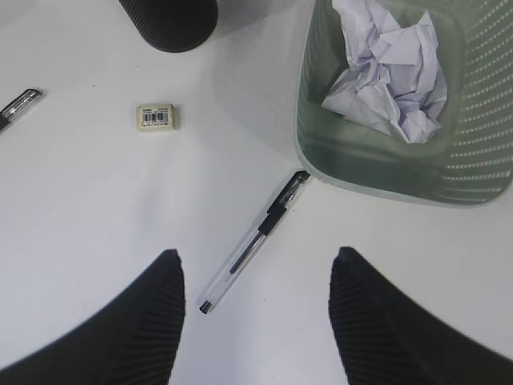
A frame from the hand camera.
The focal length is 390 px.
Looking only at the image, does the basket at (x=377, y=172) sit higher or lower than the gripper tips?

higher

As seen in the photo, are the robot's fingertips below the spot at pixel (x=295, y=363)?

no

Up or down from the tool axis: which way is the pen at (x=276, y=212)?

down

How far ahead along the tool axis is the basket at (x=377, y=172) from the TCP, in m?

0.217 m

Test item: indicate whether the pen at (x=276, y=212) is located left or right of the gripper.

right

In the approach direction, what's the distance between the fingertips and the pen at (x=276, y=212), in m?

0.203 m

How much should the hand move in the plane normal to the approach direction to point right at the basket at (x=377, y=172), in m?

right 0.113 m, down 0.068 m

